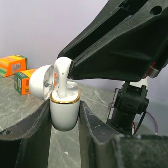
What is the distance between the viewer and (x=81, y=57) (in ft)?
0.394

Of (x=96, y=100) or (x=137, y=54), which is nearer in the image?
(x=137, y=54)

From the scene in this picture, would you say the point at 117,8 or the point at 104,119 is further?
the point at 104,119

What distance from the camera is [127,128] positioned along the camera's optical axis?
0.474m

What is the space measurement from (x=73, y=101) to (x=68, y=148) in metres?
0.342

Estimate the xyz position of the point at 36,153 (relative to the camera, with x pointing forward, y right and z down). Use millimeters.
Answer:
(77, -23, 34)

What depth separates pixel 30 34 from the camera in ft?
2.731

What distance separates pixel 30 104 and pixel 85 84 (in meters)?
0.344

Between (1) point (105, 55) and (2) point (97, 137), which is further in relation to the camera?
(1) point (105, 55)

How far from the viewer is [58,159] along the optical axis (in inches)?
15.06

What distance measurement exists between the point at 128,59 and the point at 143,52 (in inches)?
0.56

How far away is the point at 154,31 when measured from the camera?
137mm

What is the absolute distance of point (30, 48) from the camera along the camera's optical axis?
2.827ft

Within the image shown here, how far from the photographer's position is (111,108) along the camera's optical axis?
0.636 metres

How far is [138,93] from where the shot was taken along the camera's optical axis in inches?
17.18

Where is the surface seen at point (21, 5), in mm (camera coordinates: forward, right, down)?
(788, -313, -392)

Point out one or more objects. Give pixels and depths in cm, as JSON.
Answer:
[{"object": "open charging case", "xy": [64, 113], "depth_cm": 11.5}, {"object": "lid", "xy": [40, 81], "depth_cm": 12.7}, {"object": "white earbud", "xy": [62, 73], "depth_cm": 11.8}]

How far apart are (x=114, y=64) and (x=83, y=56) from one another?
33 mm
